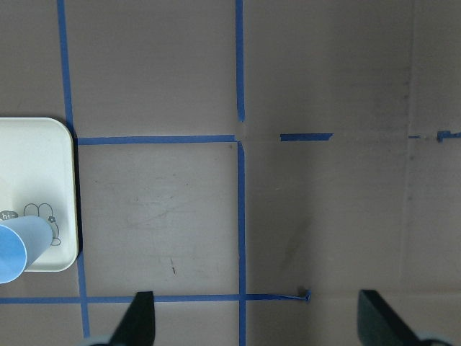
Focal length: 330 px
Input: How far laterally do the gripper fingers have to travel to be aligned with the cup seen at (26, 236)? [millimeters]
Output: About 273 millimeters to the left, I think.
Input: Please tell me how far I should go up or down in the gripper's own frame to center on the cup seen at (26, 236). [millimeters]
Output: Go 48 millimeters down.
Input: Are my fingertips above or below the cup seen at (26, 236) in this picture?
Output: In the picture, the fingertips are below the cup seen at (26, 236).
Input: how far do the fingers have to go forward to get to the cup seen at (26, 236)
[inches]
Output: I'd say 10.1 inches.
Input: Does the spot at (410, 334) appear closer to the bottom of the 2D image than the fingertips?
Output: Yes.
